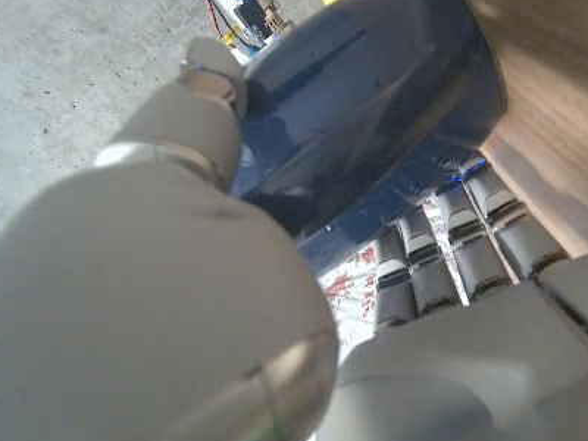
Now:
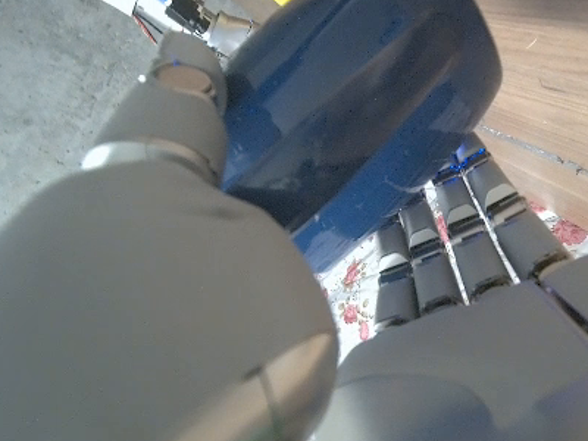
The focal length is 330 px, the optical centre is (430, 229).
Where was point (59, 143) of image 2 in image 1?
[124, 58]
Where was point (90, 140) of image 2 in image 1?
[151, 65]
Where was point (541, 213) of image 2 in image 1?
hidden
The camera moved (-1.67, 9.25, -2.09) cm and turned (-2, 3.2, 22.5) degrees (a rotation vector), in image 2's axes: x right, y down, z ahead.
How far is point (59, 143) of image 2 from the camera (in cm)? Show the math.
Match in image 1: (124, 58)
Lens distortion: small, but non-square pixels can throw off triangulation
Estimated depth ≈ 71.7 cm
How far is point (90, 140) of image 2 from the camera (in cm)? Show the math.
Match in image 1: (151, 65)
Lens distortion: small, but non-square pixels can throw off triangulation
Estimated depth ≈ 74.6 cm
